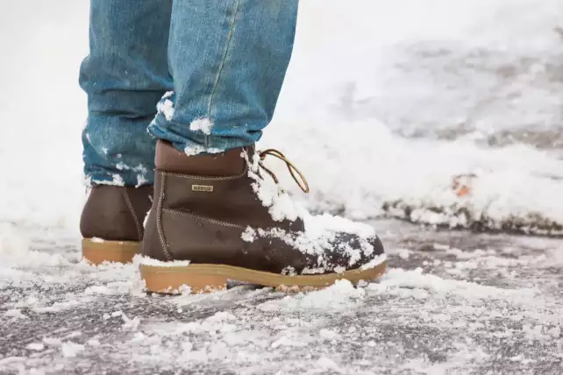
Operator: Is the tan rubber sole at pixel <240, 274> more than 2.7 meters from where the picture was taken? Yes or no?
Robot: no
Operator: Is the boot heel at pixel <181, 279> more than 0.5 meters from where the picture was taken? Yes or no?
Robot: yes
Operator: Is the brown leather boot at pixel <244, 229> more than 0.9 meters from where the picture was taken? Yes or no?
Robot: yes
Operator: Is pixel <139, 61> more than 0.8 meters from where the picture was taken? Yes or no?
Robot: yes
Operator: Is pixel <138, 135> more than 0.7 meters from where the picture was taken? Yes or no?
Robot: yes
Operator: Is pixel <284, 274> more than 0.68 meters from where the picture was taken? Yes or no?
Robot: yes
